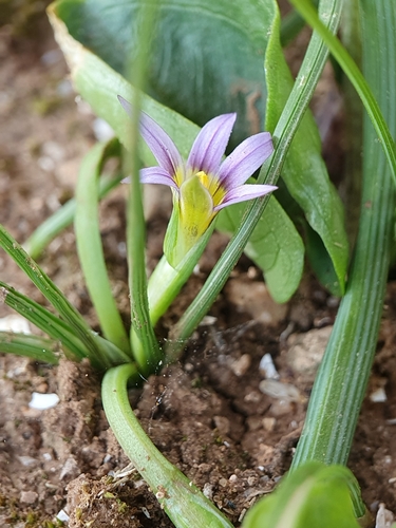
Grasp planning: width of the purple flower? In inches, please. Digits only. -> 0.8
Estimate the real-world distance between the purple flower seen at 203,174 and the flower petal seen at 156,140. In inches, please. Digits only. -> 0.3
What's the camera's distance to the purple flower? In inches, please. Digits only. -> 4.4
